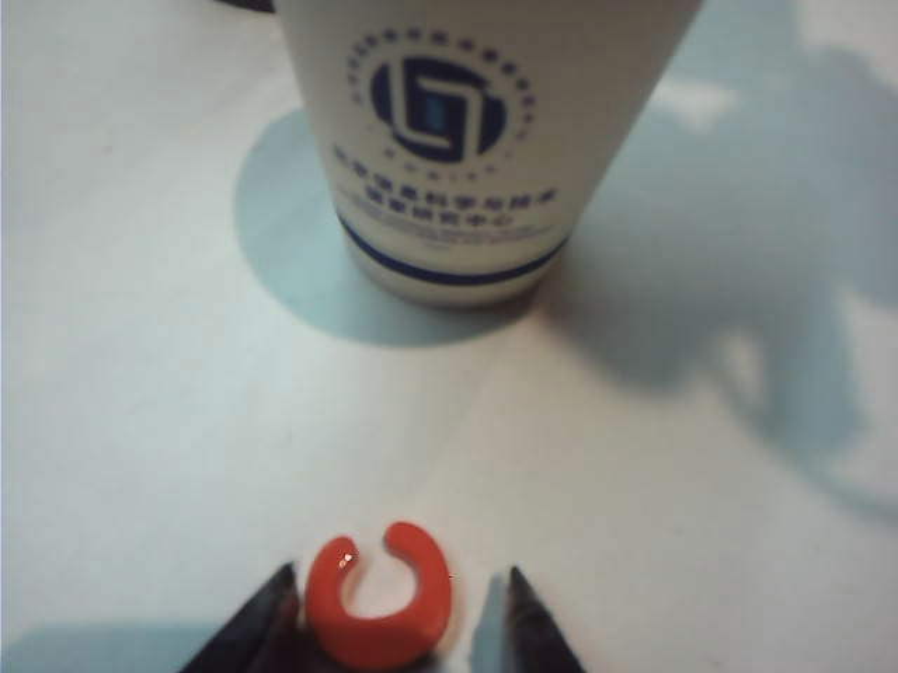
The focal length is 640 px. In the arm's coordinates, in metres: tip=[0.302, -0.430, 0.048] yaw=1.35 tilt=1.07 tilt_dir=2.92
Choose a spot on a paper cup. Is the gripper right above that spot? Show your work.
Paper cup: at (458, 142)
Spot straight below the gripper: (402, 607)
Offset right in the picture ~ 0.007 m
Offset up in the picture ~ 0.050 m
Picture right, in the arm's axes = (cos(yaw), sin(yaw)) = (cos(1.35), sin(1.35)) = (0.219, 0.976)
Picture up, in the arm's axes = (-sin(yaw), cos(yaw)) = (-0.976, 0.219)
Move = offset right * picture right + offset up * picture up = 0.007 * (0.219, 0.976) + 0.050 * (-0.976, 0.219) = (-0.047, 0.018) m
Target = tip + move = (0.302, -0.430) + (-0.047, 0.018) = (0.255, -0.412) m
Length of the move = sqrt((-0.047)**2 + 0.018**2) = 0.050 m
Lined up (within 0.02 m)? 0.050 >= 0.02, so no
